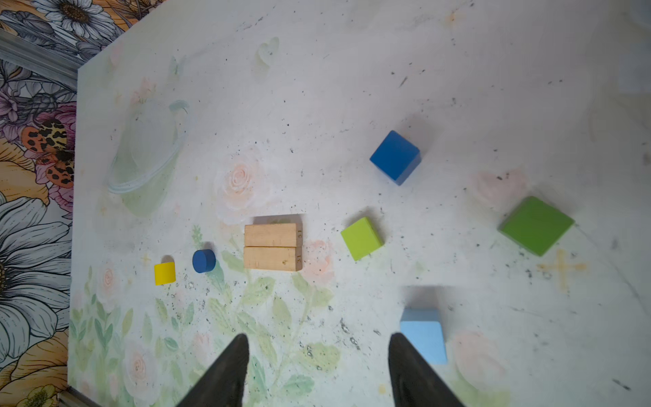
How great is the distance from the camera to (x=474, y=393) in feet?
0.597

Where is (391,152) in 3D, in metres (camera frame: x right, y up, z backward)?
(0.055, 0.039, -0.197)

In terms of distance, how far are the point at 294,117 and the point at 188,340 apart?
334mm

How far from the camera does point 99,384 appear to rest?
428 millimetres

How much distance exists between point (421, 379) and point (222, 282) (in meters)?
0.299

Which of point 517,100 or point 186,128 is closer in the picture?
point 517,100

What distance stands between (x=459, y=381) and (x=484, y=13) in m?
0.288

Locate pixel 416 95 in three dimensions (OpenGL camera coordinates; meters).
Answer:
(0.084, 0.093, -0.222)

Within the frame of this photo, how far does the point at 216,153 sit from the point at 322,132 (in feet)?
0.555

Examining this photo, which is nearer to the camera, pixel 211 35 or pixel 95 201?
pixel 211 35

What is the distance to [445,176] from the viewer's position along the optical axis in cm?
20.5

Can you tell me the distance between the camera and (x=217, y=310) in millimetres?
306

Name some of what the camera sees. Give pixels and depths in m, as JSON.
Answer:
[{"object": "tan bars", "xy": [273, 246], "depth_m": 0.258}, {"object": "light blue cube", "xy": [422, 336], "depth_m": 0.174}, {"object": "dark green cube", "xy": [535, 225], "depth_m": 0.166}]

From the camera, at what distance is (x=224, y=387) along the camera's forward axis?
0.065m

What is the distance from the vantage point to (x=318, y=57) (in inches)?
10.64

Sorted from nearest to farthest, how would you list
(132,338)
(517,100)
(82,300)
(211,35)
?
(517,100) → (211,35) → (132,338) → (82,300)

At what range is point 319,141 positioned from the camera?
0.261m

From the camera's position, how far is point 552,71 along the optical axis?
0.183 meters
